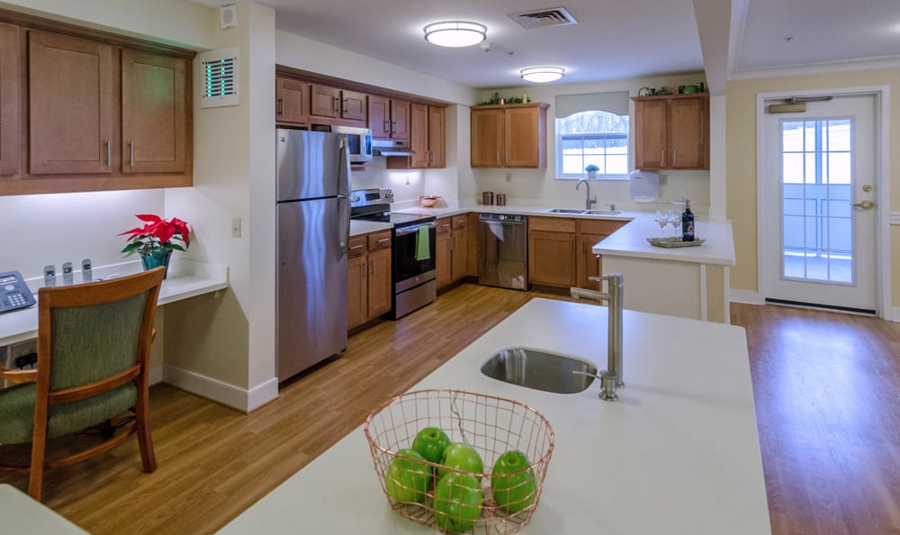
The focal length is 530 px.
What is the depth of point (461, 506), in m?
0.80
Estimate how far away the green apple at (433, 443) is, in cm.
89.4
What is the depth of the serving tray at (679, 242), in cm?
339.8
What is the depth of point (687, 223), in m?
3.46
